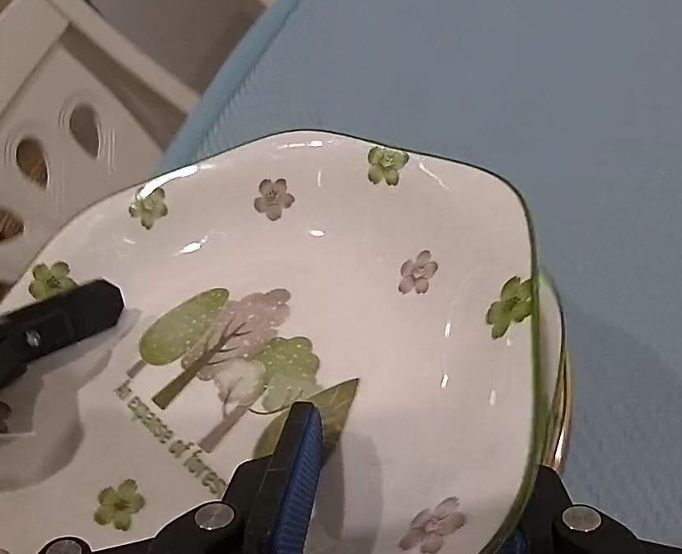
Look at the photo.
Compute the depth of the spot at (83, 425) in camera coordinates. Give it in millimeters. The depth is 164 millimeters.
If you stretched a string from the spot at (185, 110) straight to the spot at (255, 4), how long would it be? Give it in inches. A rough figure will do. I get 6 inches.
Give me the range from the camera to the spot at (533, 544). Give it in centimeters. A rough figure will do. 7 centimeters, roughly.
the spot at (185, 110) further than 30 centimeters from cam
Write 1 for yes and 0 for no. 1
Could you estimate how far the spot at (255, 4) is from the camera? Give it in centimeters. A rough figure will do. I'd say 52 centimeters.
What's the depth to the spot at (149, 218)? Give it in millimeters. Somewhere near 194 millimeters.
